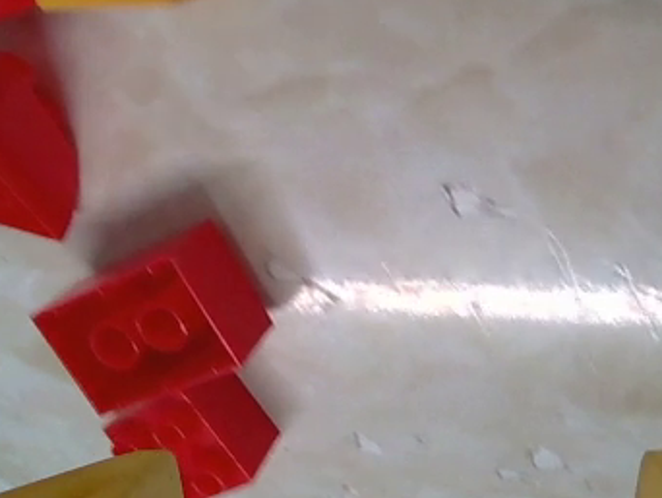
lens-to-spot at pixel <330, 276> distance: 0.19 m
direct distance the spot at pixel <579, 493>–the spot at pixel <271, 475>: 0.09 m
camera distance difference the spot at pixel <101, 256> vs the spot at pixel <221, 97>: 0.03 m
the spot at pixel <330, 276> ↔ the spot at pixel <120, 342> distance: 0.05 m
